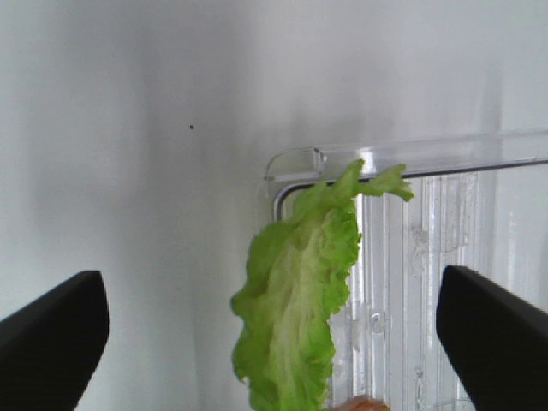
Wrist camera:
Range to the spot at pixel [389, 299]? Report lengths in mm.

223 mm.

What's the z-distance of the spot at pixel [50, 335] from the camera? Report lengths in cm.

9 cm.

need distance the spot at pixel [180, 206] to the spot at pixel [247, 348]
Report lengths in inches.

3 in.

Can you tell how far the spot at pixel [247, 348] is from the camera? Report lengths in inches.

4 in.

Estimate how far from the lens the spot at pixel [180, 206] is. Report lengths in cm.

19 cm.

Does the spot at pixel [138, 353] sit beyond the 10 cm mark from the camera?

Yes.

